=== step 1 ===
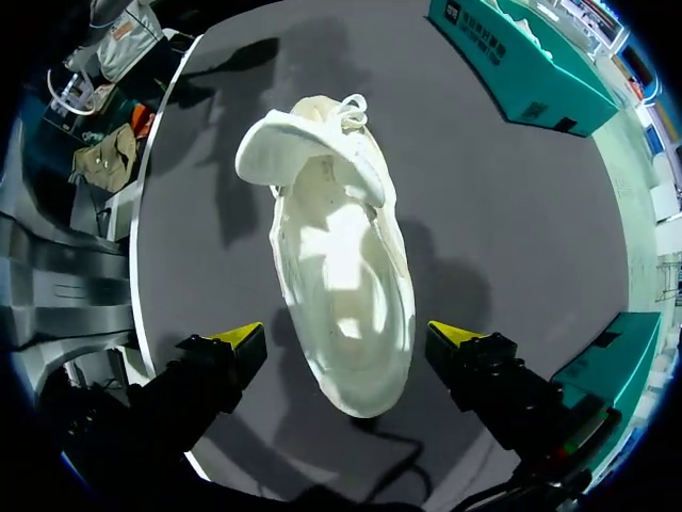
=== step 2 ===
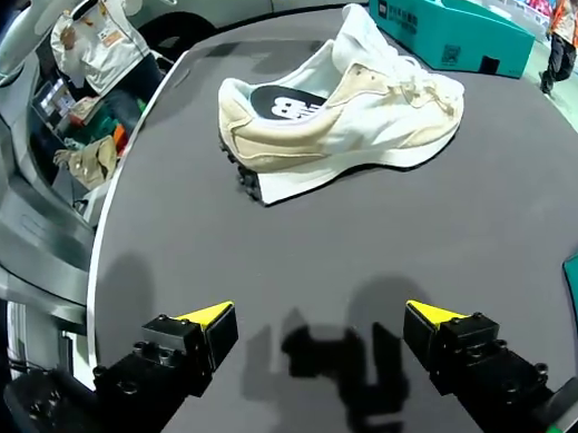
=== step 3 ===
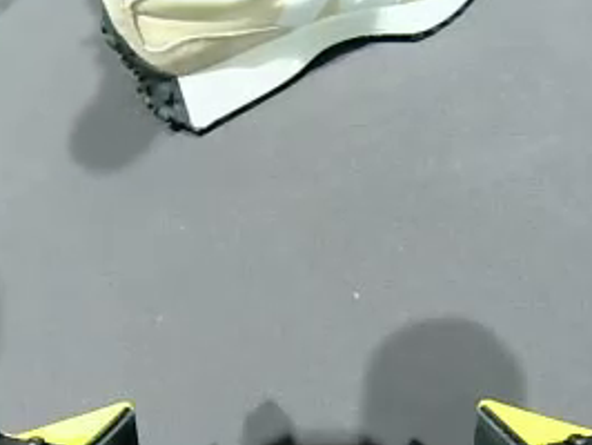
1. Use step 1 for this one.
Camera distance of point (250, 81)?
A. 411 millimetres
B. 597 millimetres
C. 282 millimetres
C
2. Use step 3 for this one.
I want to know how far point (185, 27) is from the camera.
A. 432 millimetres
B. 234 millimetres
B
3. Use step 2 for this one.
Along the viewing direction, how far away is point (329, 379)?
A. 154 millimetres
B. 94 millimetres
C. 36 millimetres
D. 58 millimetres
A
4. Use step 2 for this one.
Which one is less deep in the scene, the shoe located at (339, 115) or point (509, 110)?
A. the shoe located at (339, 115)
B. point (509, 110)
A
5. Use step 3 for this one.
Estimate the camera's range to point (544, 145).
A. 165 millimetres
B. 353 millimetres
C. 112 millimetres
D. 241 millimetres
D
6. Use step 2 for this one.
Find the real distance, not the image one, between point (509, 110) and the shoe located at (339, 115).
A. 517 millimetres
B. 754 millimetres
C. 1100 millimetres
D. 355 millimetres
D
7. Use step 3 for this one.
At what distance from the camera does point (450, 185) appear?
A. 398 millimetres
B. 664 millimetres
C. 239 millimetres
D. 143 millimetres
C
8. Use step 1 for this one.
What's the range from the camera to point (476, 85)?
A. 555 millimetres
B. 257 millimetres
B
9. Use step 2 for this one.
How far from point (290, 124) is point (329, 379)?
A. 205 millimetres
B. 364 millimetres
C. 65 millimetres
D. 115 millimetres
A
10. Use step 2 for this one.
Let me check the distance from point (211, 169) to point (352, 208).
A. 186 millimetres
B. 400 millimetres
A
